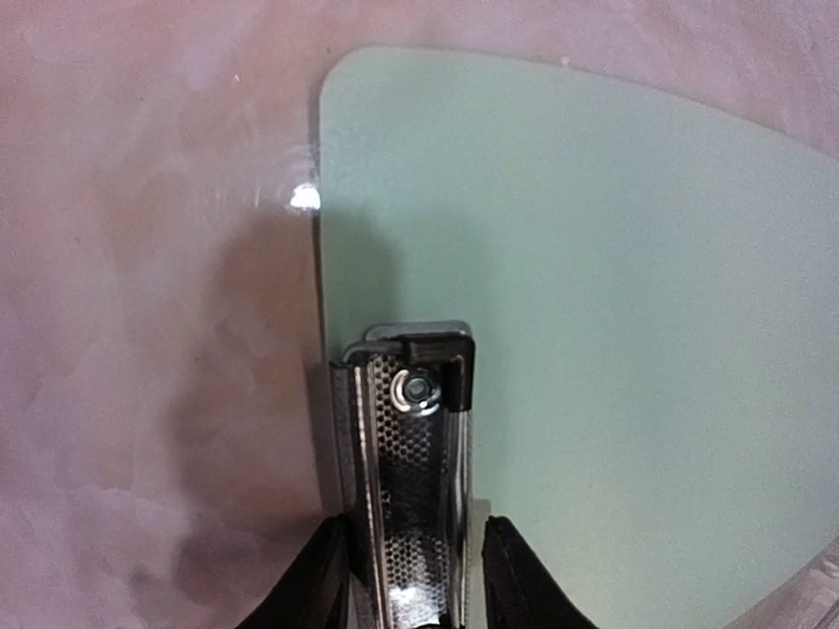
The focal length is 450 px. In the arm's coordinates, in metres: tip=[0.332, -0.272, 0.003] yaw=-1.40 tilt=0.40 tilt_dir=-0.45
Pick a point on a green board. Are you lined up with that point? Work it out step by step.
Green board: at (631, 243)
Where the gripper would land: (417, 538)
Offset right in the image ≈ 0.057 m
Offset up in the image ≈ 0.068 m
Image right, in the arm's axes = (cos(yaw), sin(yaw)) = (cos(-1.40), sin(-1.40)) = (0.170, -0.985)
Image up, in the arm's axes = (-sin(yaw), cos(yaw)) = (0.985, 0.170)
Move = offset right · image right + offset up · image up = 0.057 · (0.170, -0.985) + 0.068 · (0.985, 0.170) = (0.077, -0.045) m
Target = tip + move = (0.332, -0.272) + (0.077, -0.045) = (0.409, -0.317) m
Length of the move = √(0.077² + (-0.045)²) = 0.089 m
Lined up (within 0.02 m)? 0.089 ≥ 0.02, so no
